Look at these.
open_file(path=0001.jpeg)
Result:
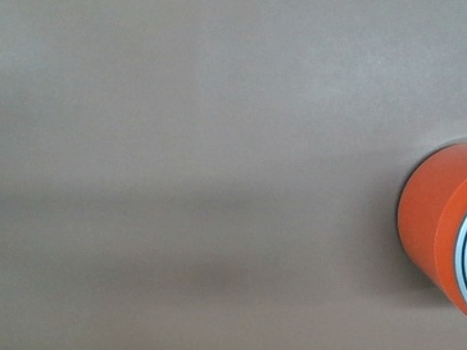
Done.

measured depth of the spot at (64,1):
633 mm.
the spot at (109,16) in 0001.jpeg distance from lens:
628 mm.
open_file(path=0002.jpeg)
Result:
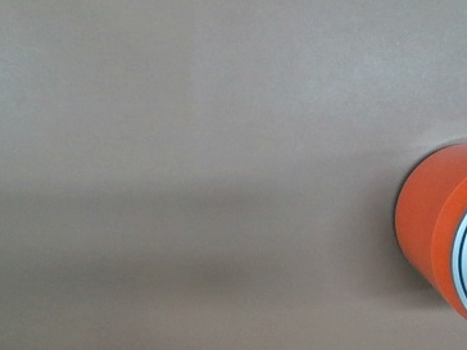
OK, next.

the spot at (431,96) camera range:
588 mm.
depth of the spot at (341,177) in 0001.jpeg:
615 mm.
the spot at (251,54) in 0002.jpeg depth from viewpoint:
609 mm.
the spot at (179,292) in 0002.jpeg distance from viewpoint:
653 mm.
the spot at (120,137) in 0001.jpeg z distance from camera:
643 mm.
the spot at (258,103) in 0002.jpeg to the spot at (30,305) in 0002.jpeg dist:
408 mm.
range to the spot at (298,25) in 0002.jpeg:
599 mm.
